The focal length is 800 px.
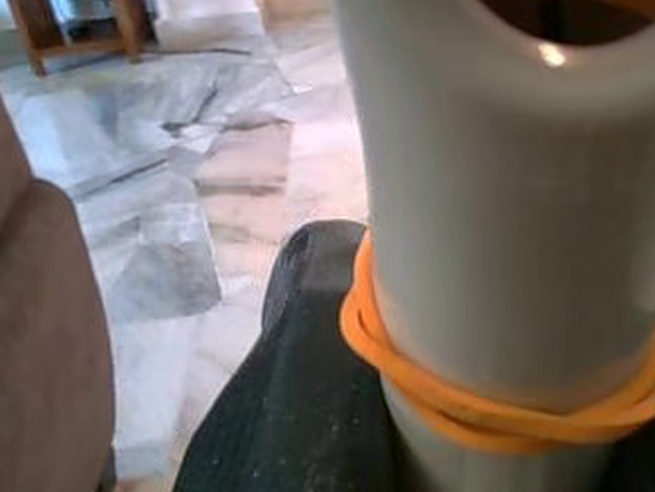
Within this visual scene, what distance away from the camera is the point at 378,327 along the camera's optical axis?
0.06 m

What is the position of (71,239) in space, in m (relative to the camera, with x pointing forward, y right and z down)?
(0.916, -0.277, -0.009)

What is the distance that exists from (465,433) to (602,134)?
25 mm

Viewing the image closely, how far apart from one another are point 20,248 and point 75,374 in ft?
0.50

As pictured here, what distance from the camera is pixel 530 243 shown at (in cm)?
6.4

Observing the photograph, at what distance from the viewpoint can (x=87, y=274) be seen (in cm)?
94.4

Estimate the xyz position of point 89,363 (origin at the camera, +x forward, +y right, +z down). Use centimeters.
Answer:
(93.9, -26.2, 12.9)

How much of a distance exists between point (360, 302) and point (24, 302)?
0.82 metres

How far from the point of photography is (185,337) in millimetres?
1341

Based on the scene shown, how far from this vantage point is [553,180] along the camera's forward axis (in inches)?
2.37

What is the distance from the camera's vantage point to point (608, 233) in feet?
0.21

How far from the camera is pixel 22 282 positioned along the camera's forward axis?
836mm

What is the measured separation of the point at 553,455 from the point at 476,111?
2.7 centimetres

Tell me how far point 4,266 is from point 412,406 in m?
0.83

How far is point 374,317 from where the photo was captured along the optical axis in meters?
0.06

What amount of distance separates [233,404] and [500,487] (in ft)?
0.08

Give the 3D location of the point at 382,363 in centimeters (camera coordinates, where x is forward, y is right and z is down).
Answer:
(6.2, 0.4, 0.9)

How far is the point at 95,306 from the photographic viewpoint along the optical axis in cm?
96.0
